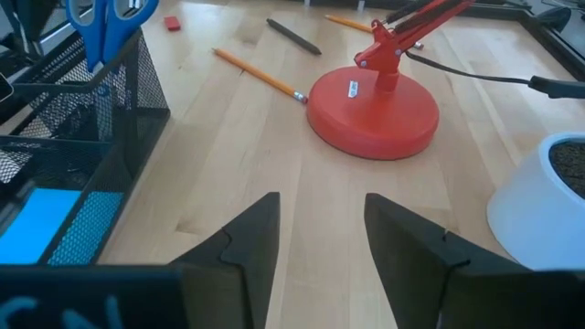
(1) how far is the orange pencil at [279, 85] away from the gripper tips
Tell me briefly.
Solution: 30.0 centimeters in a straight line.
(2) Tell me the sideways distance I'd have to cover to line up with the organizer at [86, 135]. Tell me briefly.
Solution: Roughly 18.2 centimeters left for the organizer at [86, 135].
(3) 4.9 centimeters forward along the gripper axis — would that still leave it short of the white pot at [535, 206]? (yes/no)
Solution: Yes.
(4) Along the approach vector, what's the offset from the TCP to the organizer at [86, 135]? Tell me briefly.
Solution: Roughly 14.5 centimeters.
(5) Give me the side offset to the white pot, measured from the fingertips. Tell me briefly.
Solution: Looks like 16.1 centimeters right.
